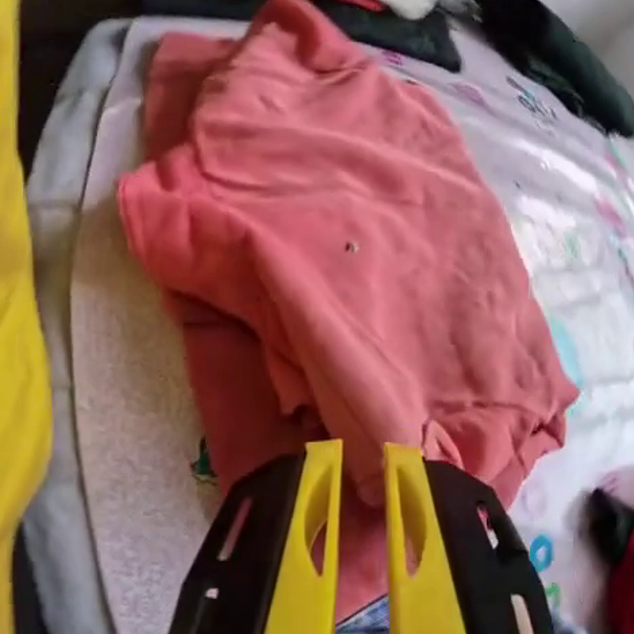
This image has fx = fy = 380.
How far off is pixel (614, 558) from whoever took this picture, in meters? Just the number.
0.329
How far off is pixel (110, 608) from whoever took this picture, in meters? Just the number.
0.183
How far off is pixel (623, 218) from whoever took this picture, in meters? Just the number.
0.776
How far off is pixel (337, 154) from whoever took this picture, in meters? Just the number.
0.401
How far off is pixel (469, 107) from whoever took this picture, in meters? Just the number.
0.624
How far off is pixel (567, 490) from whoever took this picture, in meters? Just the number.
0.352
